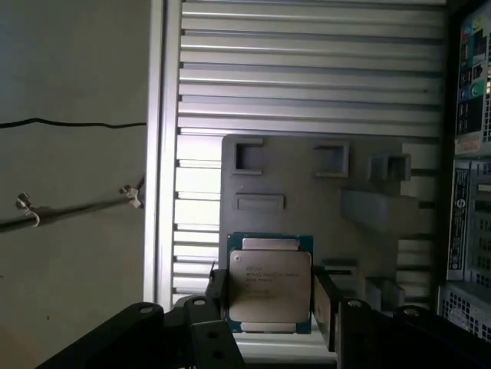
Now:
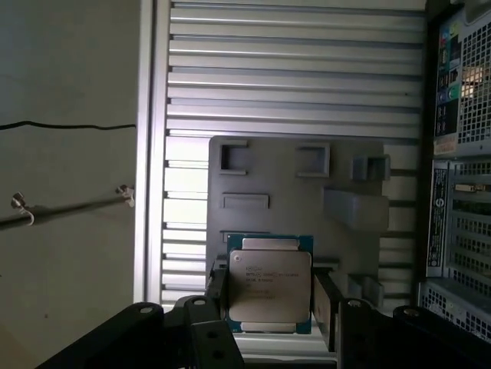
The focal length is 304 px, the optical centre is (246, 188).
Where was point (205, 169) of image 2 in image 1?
[217, 169]
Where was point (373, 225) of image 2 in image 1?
[402, 228]
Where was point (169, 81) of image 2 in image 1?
[181, 77]
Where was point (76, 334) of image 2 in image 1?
[78, 335]
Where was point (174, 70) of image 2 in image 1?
[186, 66]
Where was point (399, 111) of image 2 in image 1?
[418, 108]
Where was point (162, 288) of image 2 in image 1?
[173, 292]
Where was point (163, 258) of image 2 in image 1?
[173, 261]
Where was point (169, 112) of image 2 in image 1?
[180, 110]
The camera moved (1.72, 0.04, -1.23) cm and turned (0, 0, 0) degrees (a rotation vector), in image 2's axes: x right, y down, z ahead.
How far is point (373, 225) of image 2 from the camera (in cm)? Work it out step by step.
Same point in image 1: (402, 228)
Lens distortion: small
Corrected for the turn = (402, 228) rotated by (0, 0, 0) degrees = (402, 228)
Parallax in x = 402 − 373 = 29 px
Pixels from centre = 402 − 246 = 156 px
Depth = (focal length × move right − pixels from centre × move ahead) ÷ parallax = (304 × 1.72 − 156 × (-1.23)) ÷ 29 = (522.88 − (-191.88)) ÷ 29 = 714.76 ÷ 29 = 24.6 cm
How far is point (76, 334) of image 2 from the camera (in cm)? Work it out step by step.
Same point in image 1: (78, 335)
Lens distortion: small
Corrected for the turn = (78, 335) rotated by (0, 0, 0) degrees = (78, 335)
Parallax in x = 78 − 76 = 2 px, too small to triangulate
Depth ≈ 125.3 cm
